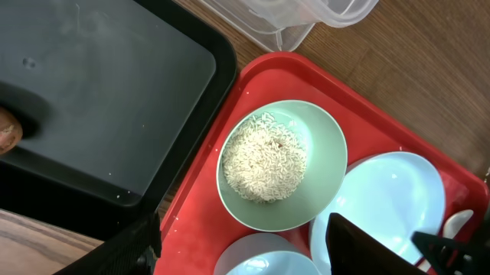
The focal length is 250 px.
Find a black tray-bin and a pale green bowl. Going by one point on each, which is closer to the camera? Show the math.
Black tray-bin: pixel (100, 91), depth ≈ 20.2 cm
Pale green bowl: pixel (282, 165), depth ≈ 24.5 cm
Depths: 20.2 < 24.5
Closer to the camera: black tray-bin
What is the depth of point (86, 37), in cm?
19.0
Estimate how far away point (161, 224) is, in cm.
23.6
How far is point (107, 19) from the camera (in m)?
0.190
